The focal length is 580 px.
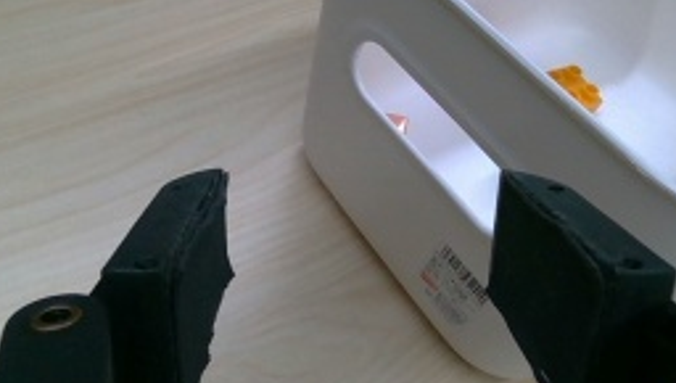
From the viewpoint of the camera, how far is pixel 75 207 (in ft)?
0.862

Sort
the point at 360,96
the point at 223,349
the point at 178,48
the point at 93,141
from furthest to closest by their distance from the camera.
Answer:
the point at 178,48, the point at 93,141, the point at 223,349, the point at 360,96

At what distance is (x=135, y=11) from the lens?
34.1 cm

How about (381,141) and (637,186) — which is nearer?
(637,186)

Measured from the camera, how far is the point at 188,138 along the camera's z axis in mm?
297

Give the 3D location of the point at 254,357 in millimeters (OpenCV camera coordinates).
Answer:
(-35, 70, 241)

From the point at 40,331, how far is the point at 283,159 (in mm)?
239

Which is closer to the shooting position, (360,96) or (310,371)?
(360,96)

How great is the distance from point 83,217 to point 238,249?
0.242ft

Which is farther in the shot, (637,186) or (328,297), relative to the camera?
(328,297)

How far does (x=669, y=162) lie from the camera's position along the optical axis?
35.0cm

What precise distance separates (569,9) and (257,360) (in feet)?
0.997

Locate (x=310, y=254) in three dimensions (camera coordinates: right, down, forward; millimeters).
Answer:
(-14, 30, 273)

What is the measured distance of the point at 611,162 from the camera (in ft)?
0.461

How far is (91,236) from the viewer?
0.256 meters

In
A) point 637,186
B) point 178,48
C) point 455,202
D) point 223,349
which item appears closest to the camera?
point 637,186

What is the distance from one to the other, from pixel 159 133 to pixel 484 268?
0.595 ft

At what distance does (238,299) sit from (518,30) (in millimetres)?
256

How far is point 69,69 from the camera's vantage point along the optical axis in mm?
307

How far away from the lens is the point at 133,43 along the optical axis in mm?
327

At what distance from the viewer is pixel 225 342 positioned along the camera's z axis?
0.242 metres

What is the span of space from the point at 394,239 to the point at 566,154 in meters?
0.106

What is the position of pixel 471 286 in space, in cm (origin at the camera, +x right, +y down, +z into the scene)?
(4.9, 3.5, 21.3)
